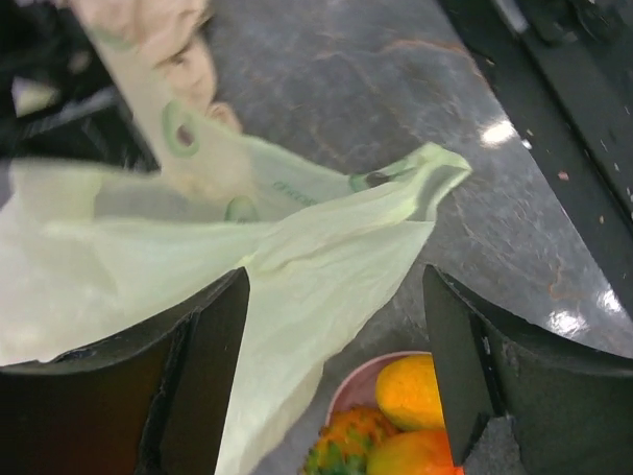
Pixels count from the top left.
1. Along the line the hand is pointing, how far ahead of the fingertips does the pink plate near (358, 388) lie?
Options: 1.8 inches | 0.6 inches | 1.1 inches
1.8 inches
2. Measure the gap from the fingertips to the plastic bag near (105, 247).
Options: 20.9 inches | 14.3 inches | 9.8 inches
9.8 inches
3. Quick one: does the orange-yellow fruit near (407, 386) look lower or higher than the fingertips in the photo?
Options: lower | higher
lower
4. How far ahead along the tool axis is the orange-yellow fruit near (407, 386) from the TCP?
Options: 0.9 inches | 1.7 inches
0.9 inches
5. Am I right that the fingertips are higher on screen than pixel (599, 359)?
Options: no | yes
yes
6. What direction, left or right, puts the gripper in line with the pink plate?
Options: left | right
right
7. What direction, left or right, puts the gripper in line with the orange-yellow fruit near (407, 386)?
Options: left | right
right
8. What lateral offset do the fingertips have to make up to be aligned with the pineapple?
right 0.6 inches
